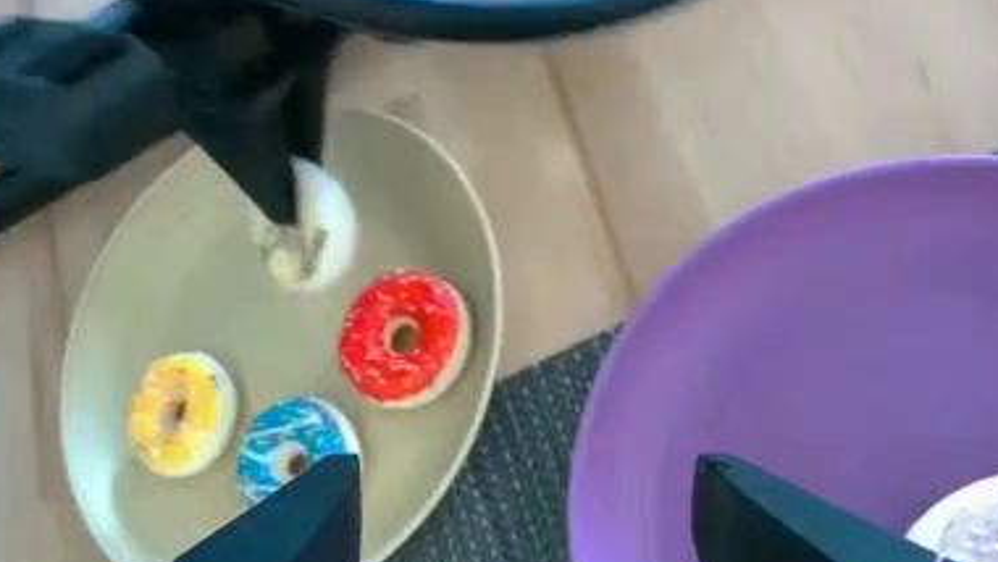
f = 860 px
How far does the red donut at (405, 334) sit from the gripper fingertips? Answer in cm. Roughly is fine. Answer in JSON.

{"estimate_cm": 21}

